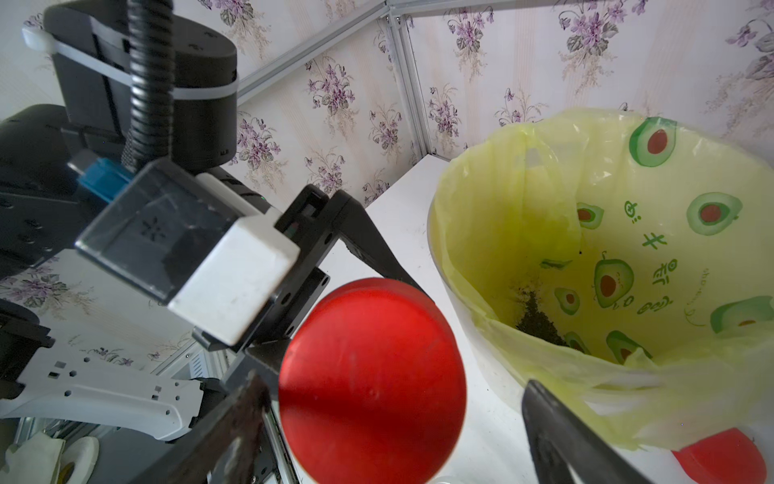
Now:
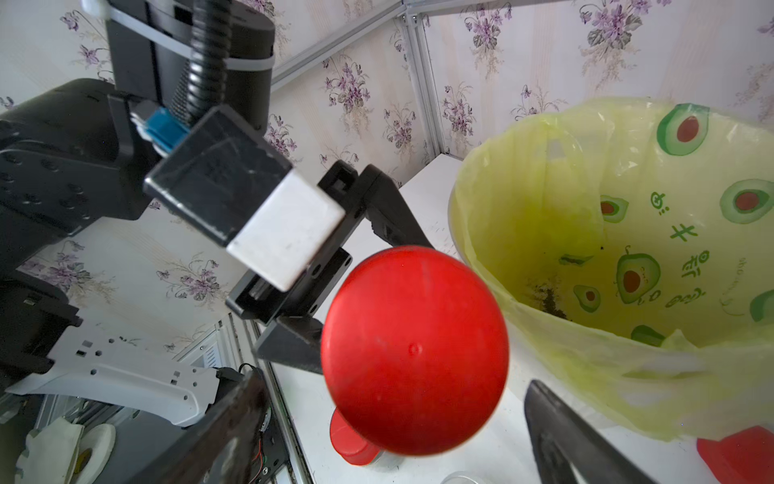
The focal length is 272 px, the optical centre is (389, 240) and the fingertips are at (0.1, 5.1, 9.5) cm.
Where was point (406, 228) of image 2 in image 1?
[376, 254]
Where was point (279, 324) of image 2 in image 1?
[248, 355]
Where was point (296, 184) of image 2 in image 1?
[241, 236]
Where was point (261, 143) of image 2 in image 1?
[202, 196]
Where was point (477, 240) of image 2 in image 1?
[457, 251]
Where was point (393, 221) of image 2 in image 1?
[363, 247]
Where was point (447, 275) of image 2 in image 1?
[408, 319]
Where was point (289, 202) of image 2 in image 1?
[234, 255]
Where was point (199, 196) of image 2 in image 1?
[135, 256]
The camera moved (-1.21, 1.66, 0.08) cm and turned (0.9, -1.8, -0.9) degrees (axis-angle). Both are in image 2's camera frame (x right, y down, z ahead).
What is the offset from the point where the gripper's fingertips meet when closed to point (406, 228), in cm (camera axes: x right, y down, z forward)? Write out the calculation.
Same point in image 1: (376, 254)
Lens distortion: small, but non-square pixels can throw off triangulation
Depth by eye ≈ 17.0 cm
Right of the camera = (x − centre x) × depth / focal length = (406 − 389) × 17.0 / 272 = 1.1 cm
Down from the camera = (y − centre y) × depth / focal length = (228 − 240) × 17.0 / 272 = -0.8 cm
From the fingertips = (right, down, depth) − fingertips = (1.1, -0.8, 17.0) − (0.1, 5.1, 9.5) = (1.0, -5.9, 7.5) cm
Between the fingers? no
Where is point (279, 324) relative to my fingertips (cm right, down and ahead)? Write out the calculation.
Same point in image 1: (248, 355)
Lens distortion: small
Corrected for the turn = (248, 355) rotated by (-0.9, 1.8, 0.9) degrees = (256, 356)
Shift in y = 356 − 324 = 32 px
Pixels from centre = 356 − 240 = 116 px
Depth = (focal length × move down − pixels from centre × move ahead) / shift = (272 × 1.66 − 116 × 0.08) / 32 = (451.52 − 9.28) / 32 = 442.24 / 32 = 13.8 cm
Right of the camera ≈ -5.6 cm
Down from the camera ≈ 4.0 cm
From the fingertips = (right, down, depth) − fingertips = (-5.6, 4.0, 13.8) − (0.1, 5.1, 9.5) = (-5.7, -1.1, 4.3) cm
Between the fingers? no
